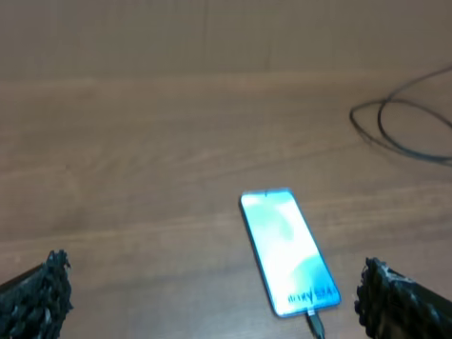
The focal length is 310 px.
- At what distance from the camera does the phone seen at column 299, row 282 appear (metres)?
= 0.334
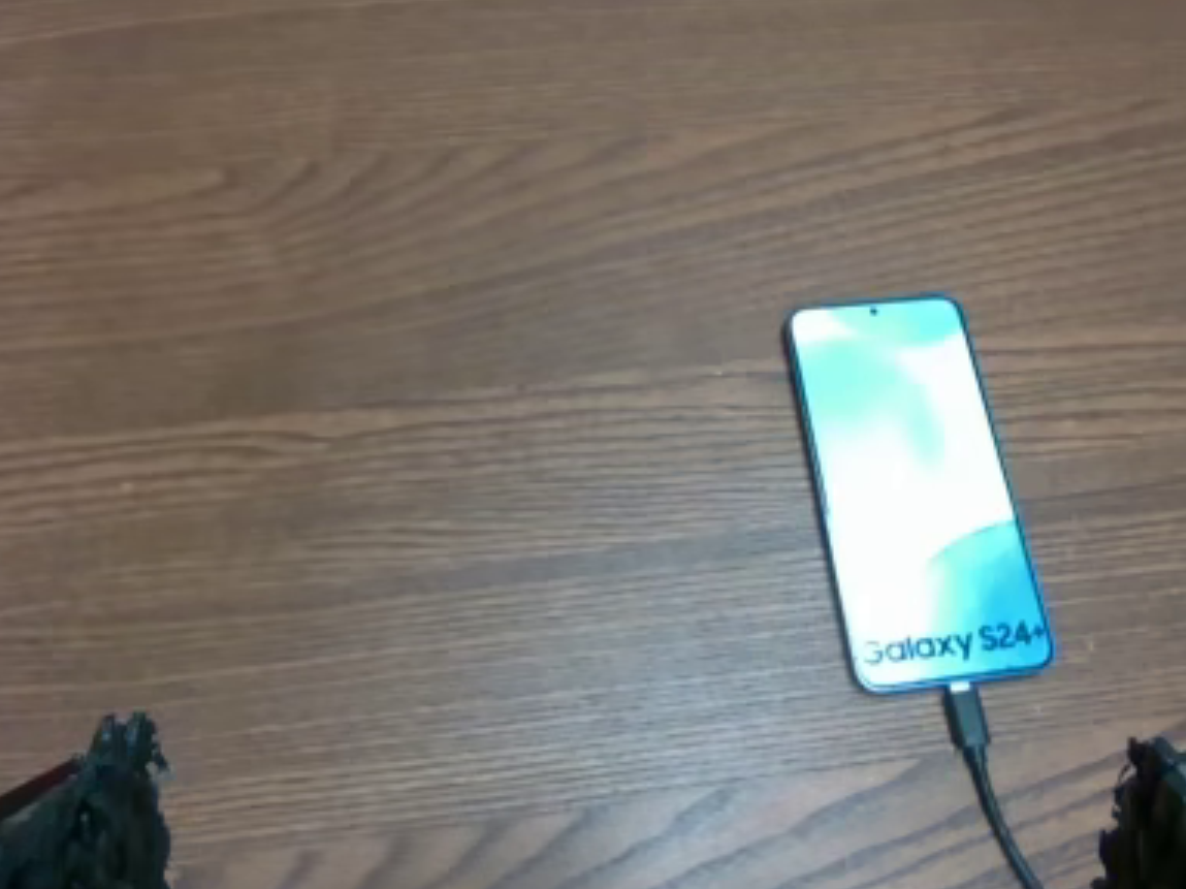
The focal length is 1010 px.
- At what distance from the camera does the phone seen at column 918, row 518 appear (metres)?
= 0.385
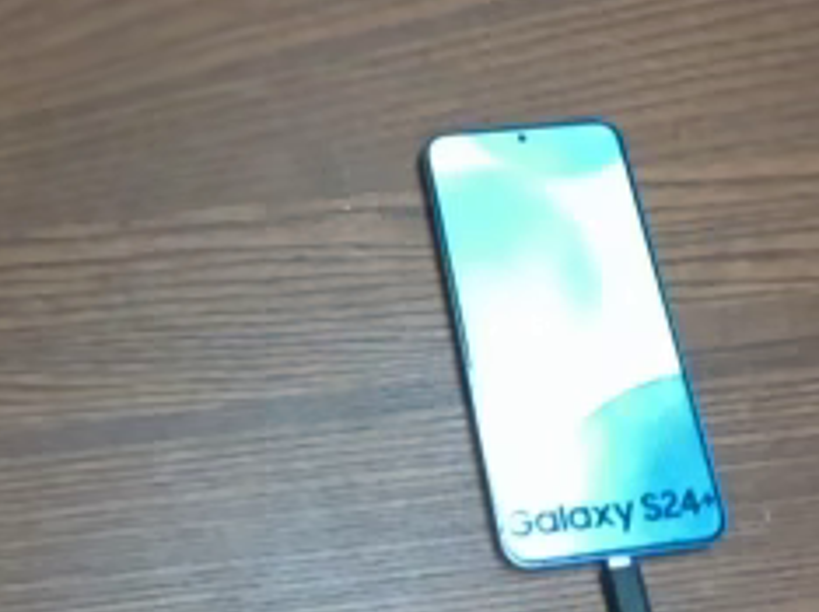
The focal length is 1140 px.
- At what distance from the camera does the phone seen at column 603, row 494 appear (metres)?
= 0.368
